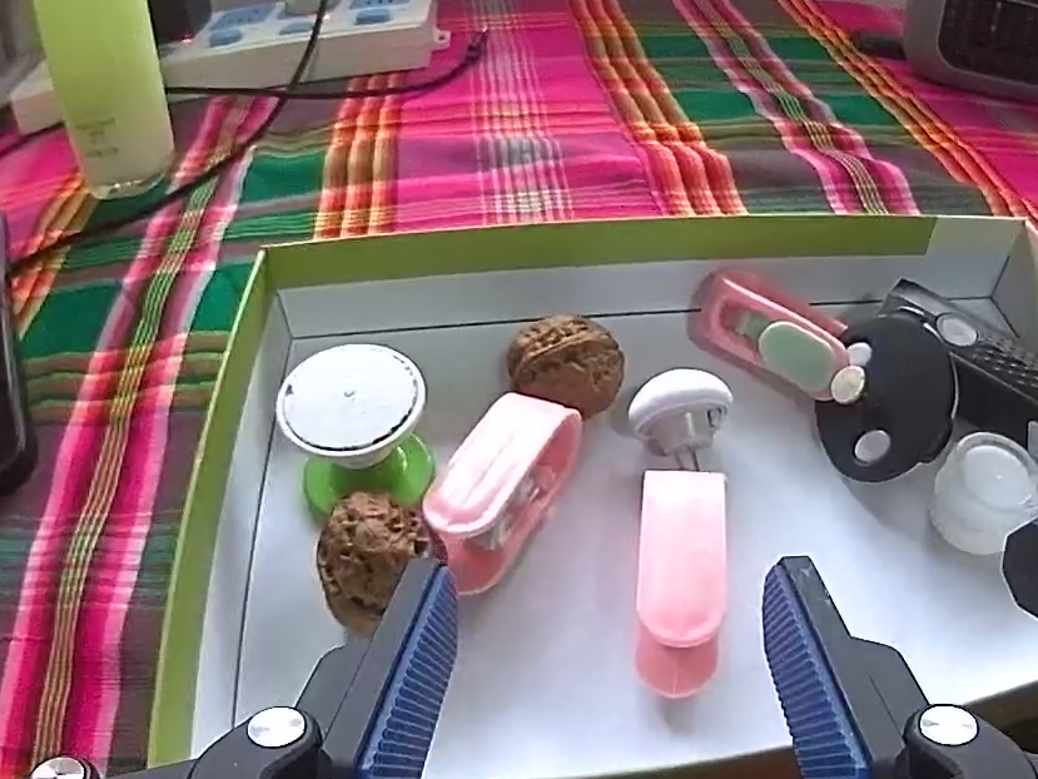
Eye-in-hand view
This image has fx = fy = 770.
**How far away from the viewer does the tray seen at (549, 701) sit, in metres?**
0.15 m

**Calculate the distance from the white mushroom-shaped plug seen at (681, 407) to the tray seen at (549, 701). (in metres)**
0.07 m

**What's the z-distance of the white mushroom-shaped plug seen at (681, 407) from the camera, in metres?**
0.18 m

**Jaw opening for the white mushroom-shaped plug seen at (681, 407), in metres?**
0.02 m

